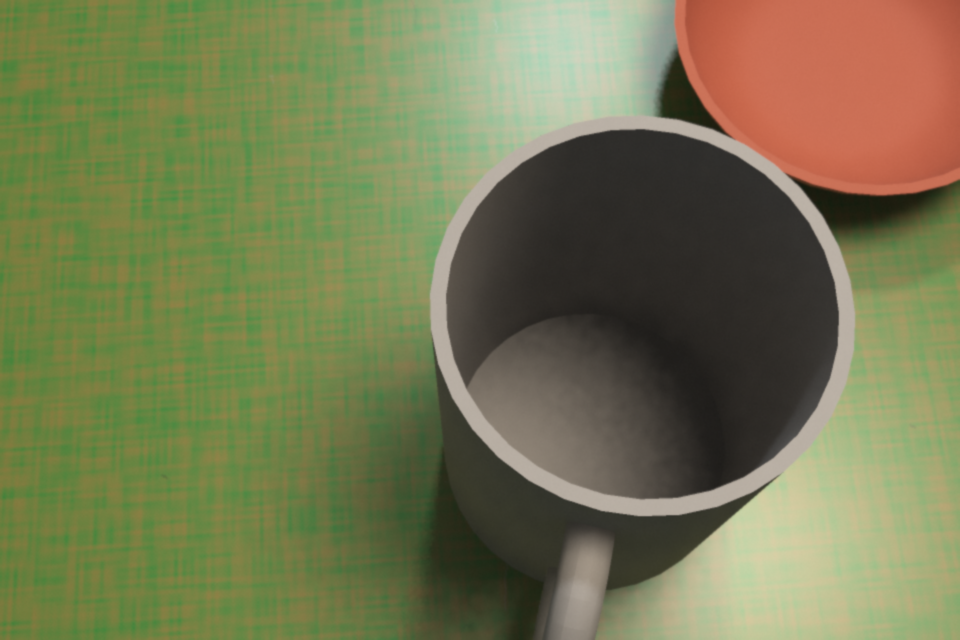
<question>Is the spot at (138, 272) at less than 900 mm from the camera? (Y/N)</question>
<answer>Y.</answer>
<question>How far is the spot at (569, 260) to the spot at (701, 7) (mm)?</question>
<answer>107 mm.</answer>
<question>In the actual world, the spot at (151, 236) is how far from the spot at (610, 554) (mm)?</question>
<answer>188 mm.</answer>
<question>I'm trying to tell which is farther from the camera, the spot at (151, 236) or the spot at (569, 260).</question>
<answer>The spot at (151, 236).</answer>
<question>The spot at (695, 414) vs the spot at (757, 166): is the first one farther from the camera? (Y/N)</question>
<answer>Y.</answer>
